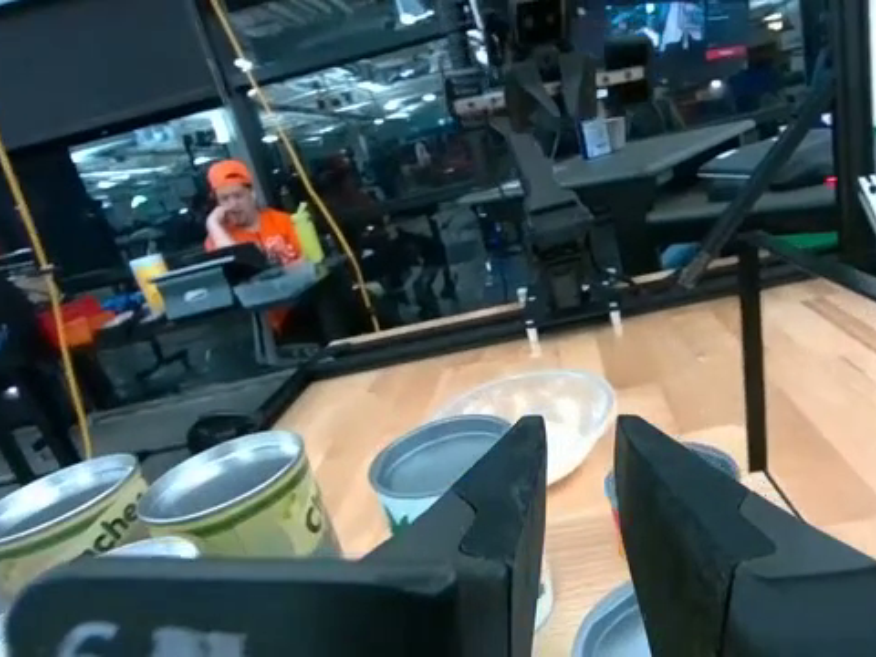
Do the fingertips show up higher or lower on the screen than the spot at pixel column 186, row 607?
The fingertips are higher in the photo.
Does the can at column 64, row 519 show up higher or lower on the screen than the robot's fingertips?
The can at column 64, row 519 is lower in the photo.
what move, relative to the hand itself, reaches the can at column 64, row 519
The move that takes the tool tip to the can at column 64, row 519, in its own frame, is 20.5 cm left, 10.4 cm down and 11.0 cm forward.
